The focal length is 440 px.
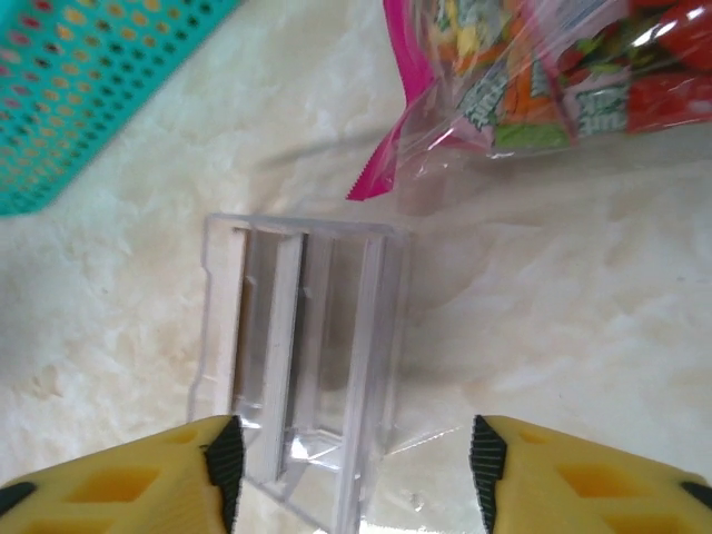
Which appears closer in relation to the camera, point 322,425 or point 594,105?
point 594,105

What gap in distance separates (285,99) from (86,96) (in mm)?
115

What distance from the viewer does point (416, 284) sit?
19.3 cm

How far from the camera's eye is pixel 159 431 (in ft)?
0.91

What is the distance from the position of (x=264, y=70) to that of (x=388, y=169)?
0.394 ft

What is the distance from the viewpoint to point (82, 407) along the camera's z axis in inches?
12.54

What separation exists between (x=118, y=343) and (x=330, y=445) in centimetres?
17.6

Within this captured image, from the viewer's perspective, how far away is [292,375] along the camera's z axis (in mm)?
226

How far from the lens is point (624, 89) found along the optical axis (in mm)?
124

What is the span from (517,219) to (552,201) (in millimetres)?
14

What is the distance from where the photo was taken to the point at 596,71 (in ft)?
0.42

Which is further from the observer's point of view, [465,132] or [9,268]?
[9,268]

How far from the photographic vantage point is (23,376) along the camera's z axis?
1.181 feet

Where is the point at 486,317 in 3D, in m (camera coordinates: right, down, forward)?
(0.053, 0.019, 0.179)

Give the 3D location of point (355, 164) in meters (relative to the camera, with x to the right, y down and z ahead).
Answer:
(0.000, -0.051, 0.208)

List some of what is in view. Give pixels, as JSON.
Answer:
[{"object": "pink-edged clear snack bag", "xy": [534, 78]}]

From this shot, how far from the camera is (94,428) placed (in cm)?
31.1

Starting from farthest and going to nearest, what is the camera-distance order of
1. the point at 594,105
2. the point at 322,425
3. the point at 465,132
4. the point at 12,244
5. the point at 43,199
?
the point at 12,244, the point at 43,199, the point at 322,425, the point at 465,132, the point at 594,105
